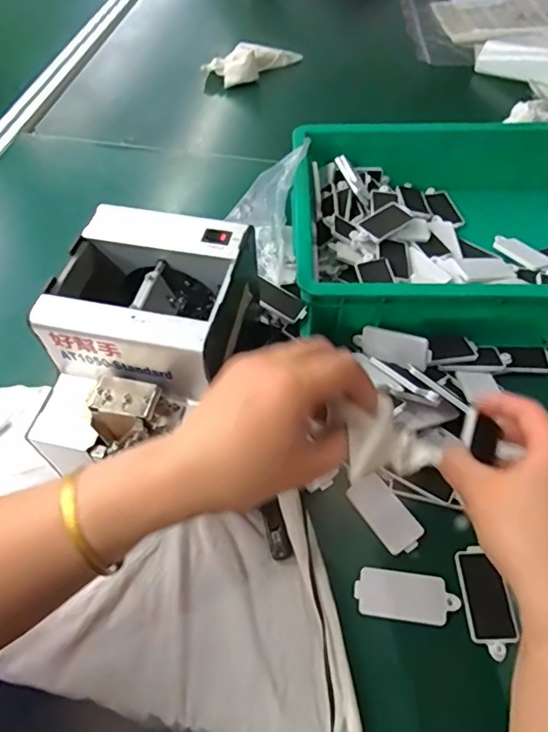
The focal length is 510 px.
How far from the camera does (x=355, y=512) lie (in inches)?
16.07

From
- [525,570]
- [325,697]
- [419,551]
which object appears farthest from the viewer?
[419,551]

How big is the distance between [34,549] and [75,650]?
0.440ft

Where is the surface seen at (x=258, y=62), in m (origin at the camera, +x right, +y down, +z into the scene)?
(-0.023, -0.450, 0.757)

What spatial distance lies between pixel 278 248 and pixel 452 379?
0.209 meters

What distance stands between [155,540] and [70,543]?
13.6cm

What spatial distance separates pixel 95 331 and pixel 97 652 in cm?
22.2

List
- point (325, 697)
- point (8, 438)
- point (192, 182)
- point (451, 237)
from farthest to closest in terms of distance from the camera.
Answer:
point (192, 182) > point (451, 237) > point (8, 438) > point (325, 697)

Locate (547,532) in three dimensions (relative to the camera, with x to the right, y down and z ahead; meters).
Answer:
(0.150, 0.091, 0.279)

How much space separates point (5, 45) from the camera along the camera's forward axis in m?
0.994

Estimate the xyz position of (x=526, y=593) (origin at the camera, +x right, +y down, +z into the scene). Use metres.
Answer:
(0.135, 0.122, 0.274)

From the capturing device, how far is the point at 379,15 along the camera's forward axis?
122.1 centimetres

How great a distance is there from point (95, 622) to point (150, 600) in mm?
40

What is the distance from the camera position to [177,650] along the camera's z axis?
1.168ft

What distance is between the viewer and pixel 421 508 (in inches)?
16.04

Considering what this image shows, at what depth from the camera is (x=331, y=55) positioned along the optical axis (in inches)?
51.35

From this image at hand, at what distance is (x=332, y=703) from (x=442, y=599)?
0.103 meters

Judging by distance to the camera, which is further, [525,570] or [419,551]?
[419,551]

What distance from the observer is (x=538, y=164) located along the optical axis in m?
0.591

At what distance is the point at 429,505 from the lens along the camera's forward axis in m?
0.408

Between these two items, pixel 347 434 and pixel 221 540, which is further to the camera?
pixel 221 540

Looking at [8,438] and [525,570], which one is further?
[8,438]

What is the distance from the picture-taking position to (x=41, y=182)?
2.132 feet
